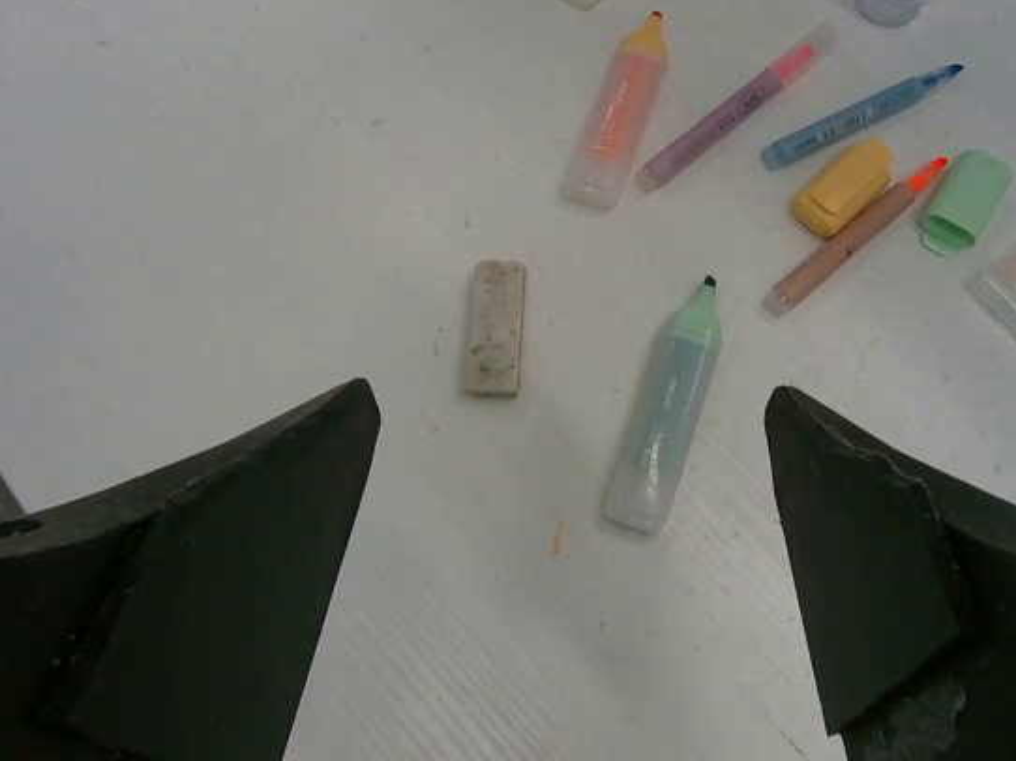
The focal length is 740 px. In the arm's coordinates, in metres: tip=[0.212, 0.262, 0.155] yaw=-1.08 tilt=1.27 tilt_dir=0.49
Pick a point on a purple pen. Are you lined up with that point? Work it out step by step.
Purple pen: at (818, 44)
Going straight down, the gripper lands at: (586, 501)
Error right in the picture: about 0.107 m
Error up in the picture: about 0.208 m
Picture right, in the arm's axes = (cos(yaw), sin(yaw)) = (cos(-1.08), sin(-1.08)) = (0.471, -0.882)
Picture up, in the arm's axes = (-sin(yaw), cos(yaw)) = (0.882, 0.471)
Move = error right * picture right + error up * picture up = 0.107 * (0.471, -0.882) + 0.208 * (0.882, 0.471) = (0.234, 0.004) m
New position = tip + move = (0.212, 0.262) + (0.234, 0.004) = (0.446, 0.266) m
Distance to move = sqrt(0.234^2 + 0.004^2) = 0.234 m
Lined up (within 0.02 m)? 0.234 >= 0.02, so no
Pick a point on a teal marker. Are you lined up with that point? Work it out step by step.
Teal marker: at (647, 478)
Going straight down, the gripper lands at: (586, 501)
Error right in the picture: about 0.023 m
Error up in the picture: about 0.007 m
Picture right, in the arm's axes = (cos(yaw), sin(yaw)) = (cos(-1.08), sin(-1.08)) = (0.471, -0.882)
Picture up, in the arm's axes = (-sin(yaw), cos(yaw)) = (0.882, 0.471)
Move = error right * picture right + error up * picture up = 0.023 * (0.471, -0.882) + 0.007 * (0.882, 0.471) = (0.017, -0.017) m
New position = tip + move = (0.212, 0.262) + (0.017, -0.017) = (0.229, 0.245) m
Distance to move = sqrt(0.017^2 + (-0.017)^2) = 0.024 m
Lined up (within 0.02 m)? 0.024 >= 0.02, so no
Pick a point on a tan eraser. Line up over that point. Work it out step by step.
Tan eraser: at (497, 283)
Going straight down, the gripper lands at: (586, 501)
Error right in the picture: about -0.036 m
Error up in the picture: about 0.084 m
Picture right, in the arm's axes = (cos(yaw), sin(yaw)) = (cos(-1.08), sin(-1.08)) = (0.471, -0.882)
Picture up, in the arm's axes = (-sin(yaw), cos(yaw)) = (0.882, 0.471)
Move = error right * picture right + error up * picture up = -0.036 * (0.471, -0.882) + 0.084 * (0.882, 0.471) = (0.057, 0.071) m
New position = tip + move = (0.212, 0.262) + (0.057, 0.071) = (0.269, 0.333) m
Distance to move = sqrt(0.057^2 + 0.071^2) = 0.091 m
Already lined up (within 0.02 m)? 0.091 >= 0.02, so no
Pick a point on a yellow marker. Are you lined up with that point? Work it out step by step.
Yellow marker: at (855, 175)
Going straight down, the gripper lands at: (586, 501)
Error right in the picture: about 0.111 m
Error up in the picture: about 0.130 m
Picture right, in the arm's axes = (cos(yaw), sin(yaw)) = (cos(-1.08), sin(-1.08)) = (0.471, -0.882)
Picture up, in the arm's axes = (-sin(yaw), cos(yaw)) = (0.882, 0.471)
Move = error right * picture right + error up * picture up = 0.111 * (0.471, -0.882) + 0.130 * (0.882, 0.471) = (0.167, -0.037) m
New position = tip + move = (0.212, 0.262) + (0.167, -0.037) = (0.379, 0.225) m
Distance to move = sqrt(0.167^2 + (-0.037)^2) = 0.171 m
Lined up (within 0.02 m)? 0.171 >= 0.02, so no
